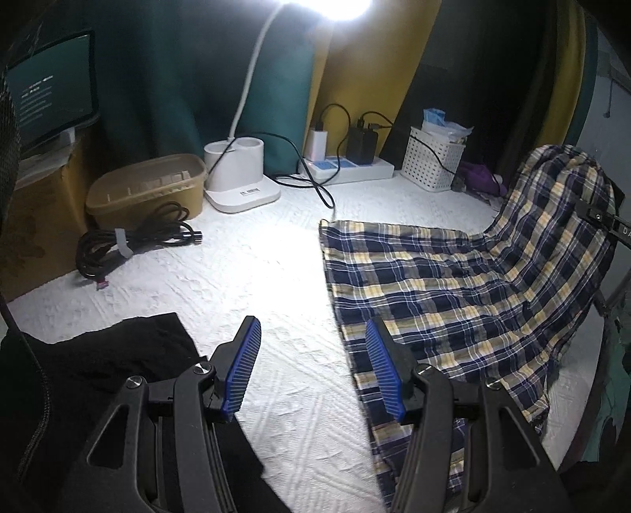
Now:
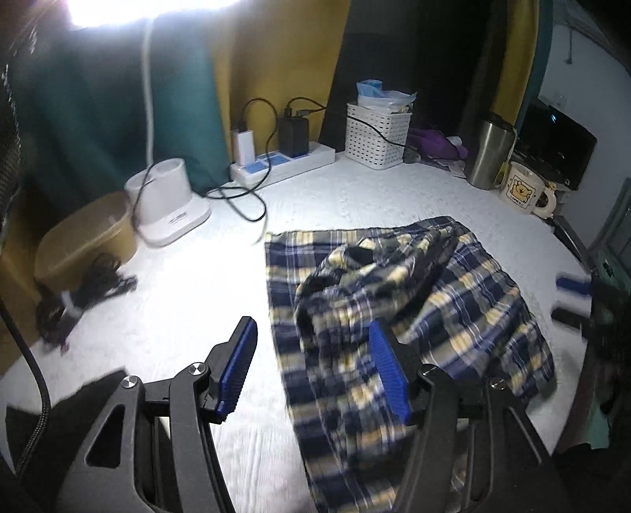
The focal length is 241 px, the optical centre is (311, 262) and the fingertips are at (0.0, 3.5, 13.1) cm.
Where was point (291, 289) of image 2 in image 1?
[348, 269]
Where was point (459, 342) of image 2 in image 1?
[485, 346]
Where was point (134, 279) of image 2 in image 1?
[200, 234]
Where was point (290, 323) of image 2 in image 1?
[351, 298]
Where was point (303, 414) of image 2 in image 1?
[370, 381]
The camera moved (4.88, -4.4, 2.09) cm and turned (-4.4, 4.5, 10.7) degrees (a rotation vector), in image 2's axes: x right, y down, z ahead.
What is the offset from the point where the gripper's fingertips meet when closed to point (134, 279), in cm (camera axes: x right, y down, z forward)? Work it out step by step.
Same point in image 1: (200, 234)
Lens distortion: too large to triangulate
Depth ≈ 22.2 cm
Right of the camera ≈ -20.3 cm
Down from the camera ≈ 2.0 cm
Offset = (right, down, depth) - fingertips = (-20.3, 2.0, 22.2) - (0.0, 3.5, 13.1) = (-20.3, -1.5, 9.1) cm
Would closing now pinch that exact spot? no
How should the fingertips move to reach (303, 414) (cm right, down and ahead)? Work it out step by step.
Same point in image 1: (370, 381)
Lens distortion: too large to triangulate
Depth ≈ 14.8 cm
Right of the camera ≈ -0.6 cm
Down from the camera ≈ 10.9 cm
Offset = (right, down, depth) - fingertips = (-0.6, 10.9, 14.8) - (0.0, 3.5, 13.1) = (-0.6, 7.4, 1.7) cm
Would closing now pinch that exact spot? no
